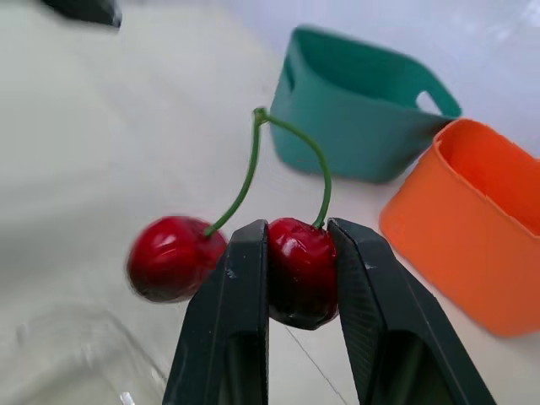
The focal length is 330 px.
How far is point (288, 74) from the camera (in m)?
0.46
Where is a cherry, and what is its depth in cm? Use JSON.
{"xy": [173, 256], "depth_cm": 8.9}
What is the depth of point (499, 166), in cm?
45.6
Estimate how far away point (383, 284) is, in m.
0.07
